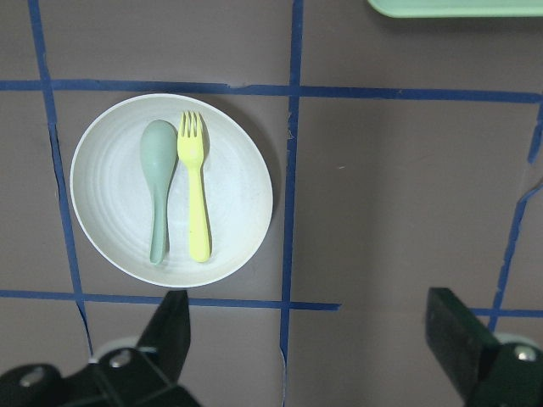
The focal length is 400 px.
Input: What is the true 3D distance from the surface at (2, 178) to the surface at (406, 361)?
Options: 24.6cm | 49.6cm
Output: 49.6cm
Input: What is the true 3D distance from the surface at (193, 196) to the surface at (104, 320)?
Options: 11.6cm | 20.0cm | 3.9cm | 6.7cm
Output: 20.0cm
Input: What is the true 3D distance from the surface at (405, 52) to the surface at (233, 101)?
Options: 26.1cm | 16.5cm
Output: 16.5cm
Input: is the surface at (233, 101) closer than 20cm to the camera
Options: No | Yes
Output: No
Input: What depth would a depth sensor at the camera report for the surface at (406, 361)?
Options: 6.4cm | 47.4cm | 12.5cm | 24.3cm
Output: 47.4cm
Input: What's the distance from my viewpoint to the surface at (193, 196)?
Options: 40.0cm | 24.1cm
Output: 40.0cm
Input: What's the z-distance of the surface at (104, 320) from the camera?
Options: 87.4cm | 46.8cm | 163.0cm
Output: 46.8cm
